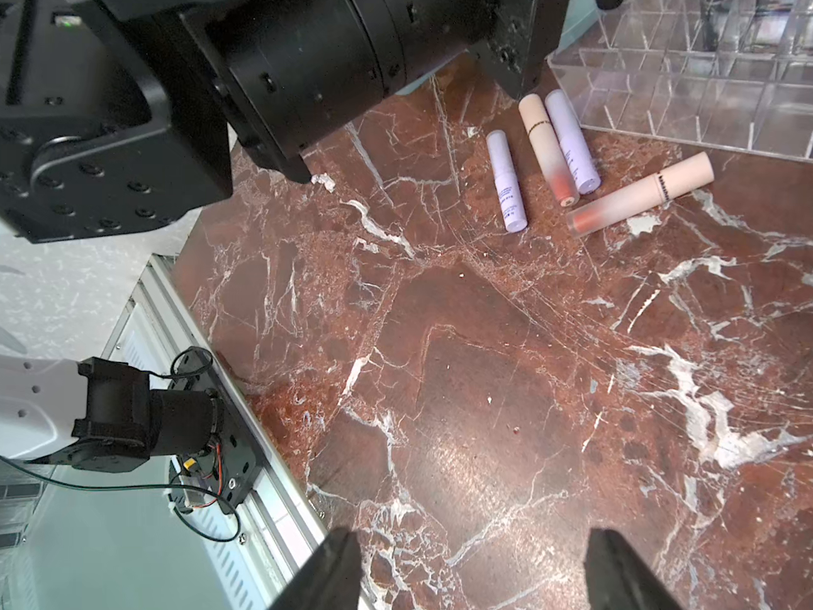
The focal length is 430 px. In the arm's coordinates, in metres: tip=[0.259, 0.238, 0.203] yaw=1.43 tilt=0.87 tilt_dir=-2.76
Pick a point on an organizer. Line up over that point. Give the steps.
Organizer: at (705, 46)
Going straight down, the gripper lands at: (635, 470)
Offset right in the picture ≈ 0.067 m
Offset up in the picture ≈ 0.249 m
Picture right, in the arm's axes = (cos(yaw), sin(yaw)) = (cos(1.43), sin(1.43)) = (0.140, 0.990)
Picture up, in the arm's axes = (-sin(yaw), cos(yaw)) = (-0.990, 0.140)
Move = offset right × picture right + offset up × picture up = 0.067 × (0.140, 0.990) + 0.249 × (-0.990, 0.140) = (-0.237, 0.101) m
New position = tip + move = (0.259, 0.238) + (-0.237, 0.101) = (0.022, 0.339) m
Length of the move = √((-0.237)² + 0.101²) = 0.258 m
Lined up to begin with (within 0.02 m)? 0.258 ≥ 0.02, so no
